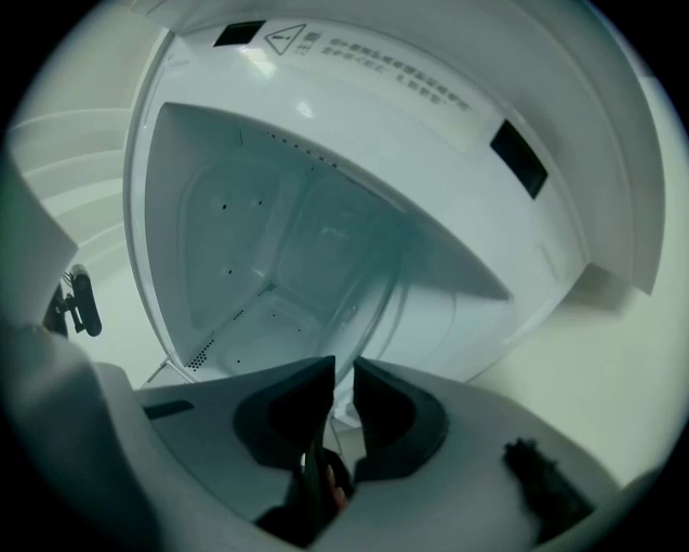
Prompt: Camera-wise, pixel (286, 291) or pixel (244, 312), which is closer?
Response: Pixel (244, 312).

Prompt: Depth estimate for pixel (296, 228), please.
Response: 30.1 cm.

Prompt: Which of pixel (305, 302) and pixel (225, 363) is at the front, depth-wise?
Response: Pixel (225, 363).

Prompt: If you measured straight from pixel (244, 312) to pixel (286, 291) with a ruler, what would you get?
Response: 11.1 cm.

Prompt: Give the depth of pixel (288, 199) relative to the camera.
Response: 23.7 cm.

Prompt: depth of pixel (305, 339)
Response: 32.7 cm.

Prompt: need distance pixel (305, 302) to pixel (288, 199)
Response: 23.2 cm.

